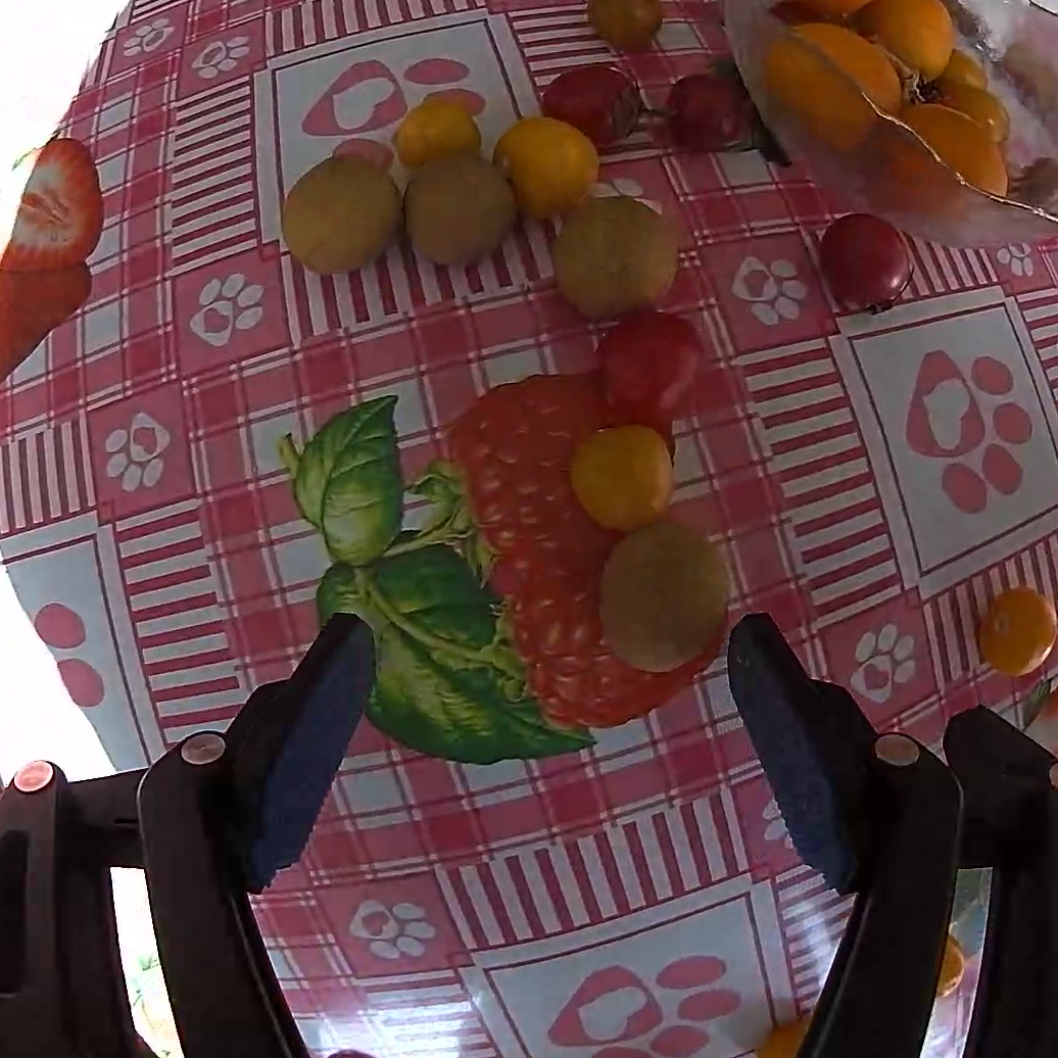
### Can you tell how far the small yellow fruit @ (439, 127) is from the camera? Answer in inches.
The camera is 5.0 in from the small yellow fruit @ (439, 127).

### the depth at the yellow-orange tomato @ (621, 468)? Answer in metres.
Depth: 0.118 m.

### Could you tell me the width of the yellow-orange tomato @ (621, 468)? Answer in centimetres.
About 1.9 cm.

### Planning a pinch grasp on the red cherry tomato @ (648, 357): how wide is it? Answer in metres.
It's about 0.019 m across.

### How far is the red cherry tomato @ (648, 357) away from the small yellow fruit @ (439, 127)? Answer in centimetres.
About 7.1 cm apart.

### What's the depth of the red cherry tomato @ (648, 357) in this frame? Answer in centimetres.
I'd say 12.1 cm.

